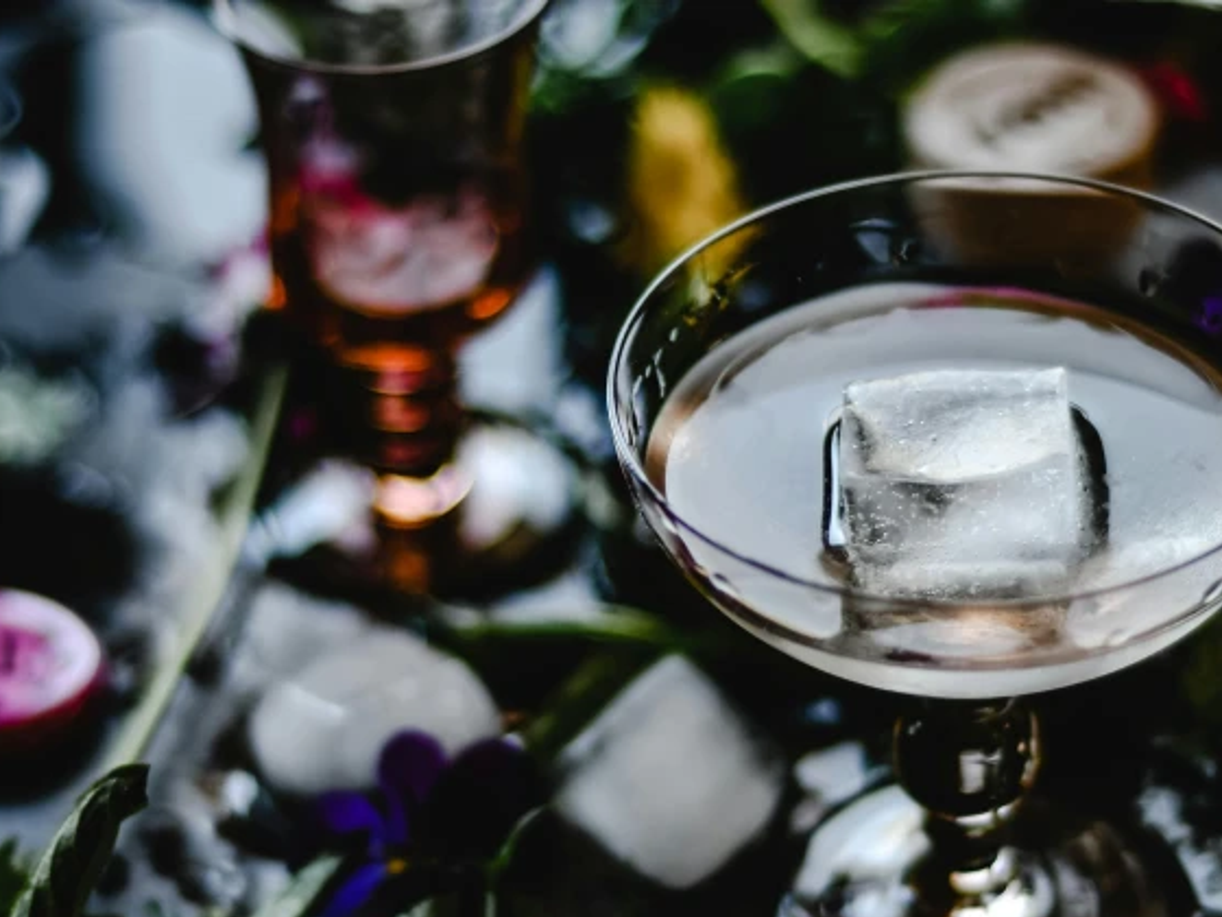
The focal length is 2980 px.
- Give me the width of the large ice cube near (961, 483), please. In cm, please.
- 3.2 centimeters
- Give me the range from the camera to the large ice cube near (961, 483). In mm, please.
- 385 millimeters
